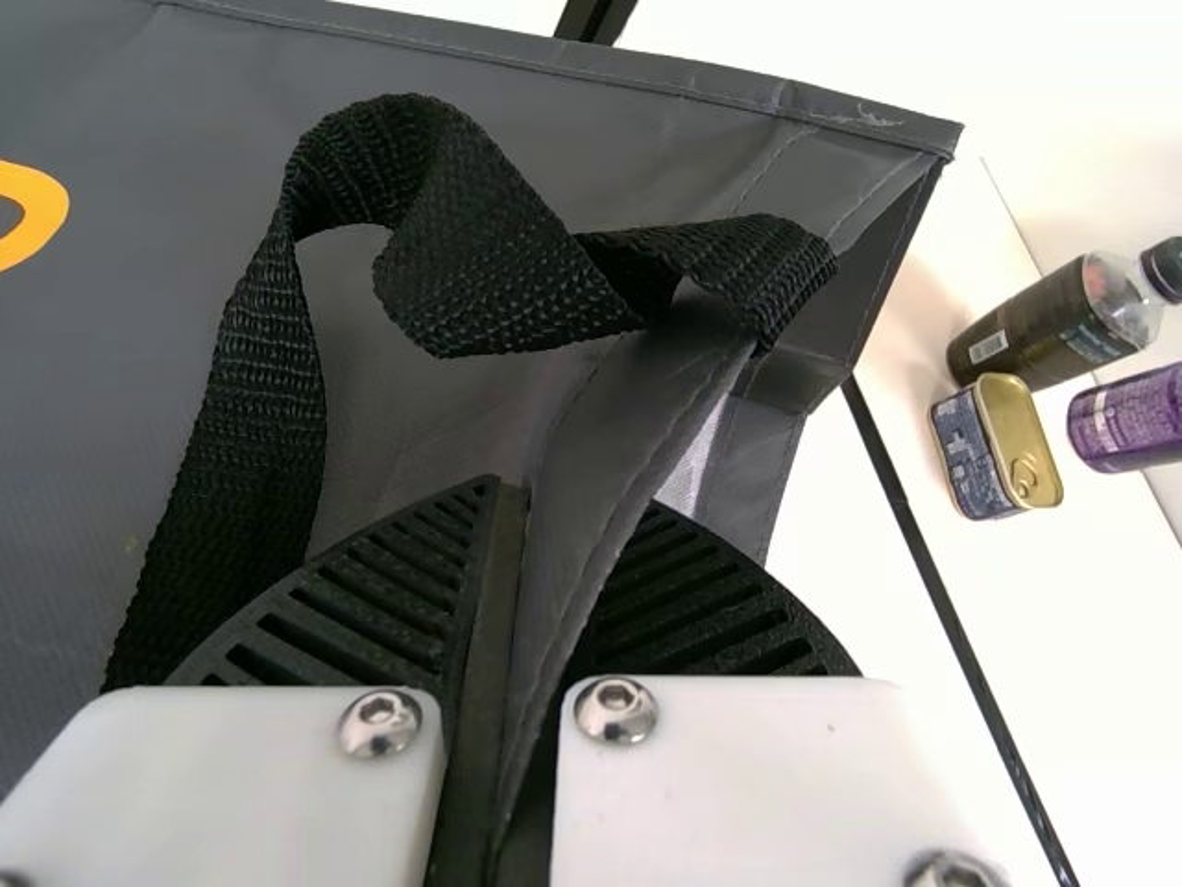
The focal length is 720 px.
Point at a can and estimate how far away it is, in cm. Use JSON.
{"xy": [994, 451], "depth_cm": 49.0}
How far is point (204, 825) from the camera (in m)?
0.062
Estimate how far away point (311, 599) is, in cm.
9.5
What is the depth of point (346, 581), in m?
0.099
